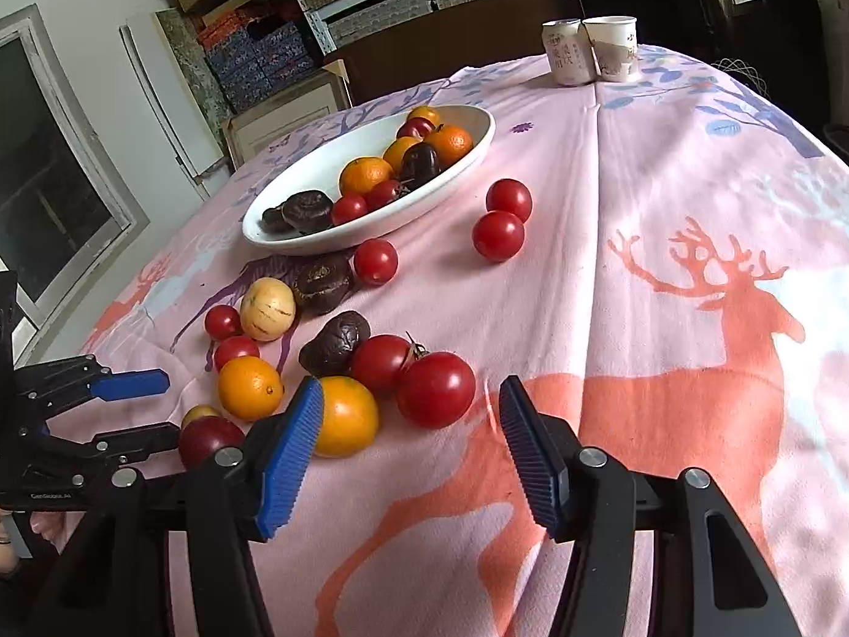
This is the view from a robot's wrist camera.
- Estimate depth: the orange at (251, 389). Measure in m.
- about 0.178 metres
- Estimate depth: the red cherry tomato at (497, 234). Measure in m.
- about 0.207 metres
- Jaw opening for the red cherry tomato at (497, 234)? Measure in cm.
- about 3.0 centimetres
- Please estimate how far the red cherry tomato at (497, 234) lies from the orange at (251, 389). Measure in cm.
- about 15.7 centimetres
